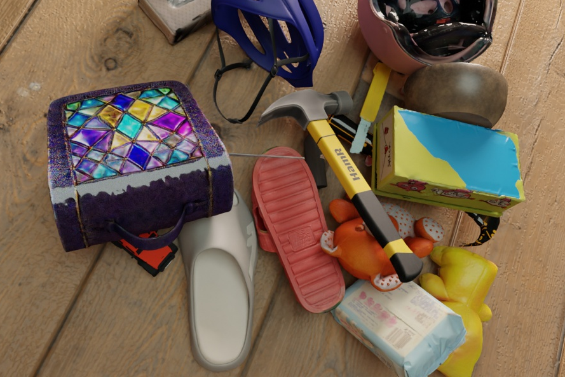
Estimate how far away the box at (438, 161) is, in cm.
88.8
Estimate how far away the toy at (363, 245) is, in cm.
84.3
